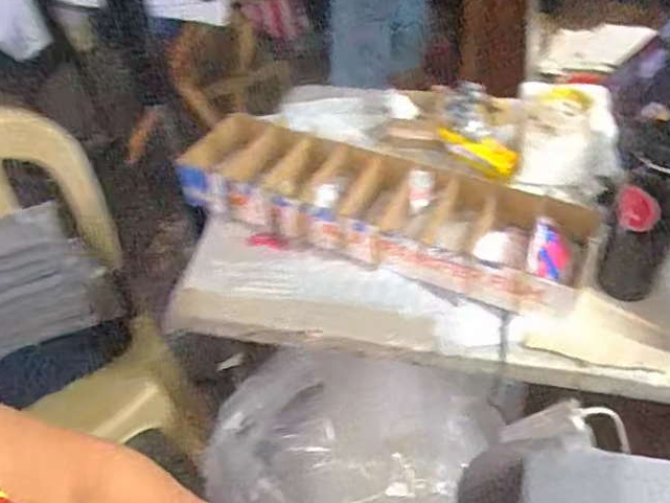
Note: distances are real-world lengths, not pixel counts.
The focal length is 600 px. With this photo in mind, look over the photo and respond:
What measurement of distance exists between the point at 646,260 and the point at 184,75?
6.939 ft

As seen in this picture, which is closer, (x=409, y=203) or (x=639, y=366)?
(x=639, y=366)

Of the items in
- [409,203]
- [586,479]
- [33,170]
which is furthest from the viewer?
[33,170]

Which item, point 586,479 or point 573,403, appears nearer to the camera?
point 586,479

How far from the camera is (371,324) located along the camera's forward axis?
81.1 cm

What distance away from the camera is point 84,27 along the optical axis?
2.099 metres

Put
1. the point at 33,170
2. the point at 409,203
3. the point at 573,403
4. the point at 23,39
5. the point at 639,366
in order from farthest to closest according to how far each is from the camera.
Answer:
the point at 23,39
the point at 33,170
the point at 409,203
the point at 573,403
the point at 639,366

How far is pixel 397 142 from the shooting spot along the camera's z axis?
104.5 centimetres

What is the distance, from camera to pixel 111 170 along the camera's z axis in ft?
7.738

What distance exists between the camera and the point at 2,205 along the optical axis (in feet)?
3.970

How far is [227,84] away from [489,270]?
7.441 ft

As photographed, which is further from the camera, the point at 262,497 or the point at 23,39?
the point at 23,39

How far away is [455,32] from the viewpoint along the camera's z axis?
100.40 inches

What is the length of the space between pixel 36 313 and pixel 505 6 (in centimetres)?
199.9

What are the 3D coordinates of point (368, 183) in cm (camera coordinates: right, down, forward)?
(5.4, -10.7, 92.9)

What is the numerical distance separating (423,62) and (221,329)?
2.190 metres

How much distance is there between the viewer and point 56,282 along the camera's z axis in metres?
1.095

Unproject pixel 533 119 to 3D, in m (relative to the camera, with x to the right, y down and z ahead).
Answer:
(0.319, -0.211, 0.922)

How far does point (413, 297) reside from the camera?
83.3 centimetres

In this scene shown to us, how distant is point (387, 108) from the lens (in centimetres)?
113.1

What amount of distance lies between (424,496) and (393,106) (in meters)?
0.678

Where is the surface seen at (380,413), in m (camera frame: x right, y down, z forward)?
(0.088, 0.297, 1.121)

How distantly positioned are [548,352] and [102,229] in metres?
0.930
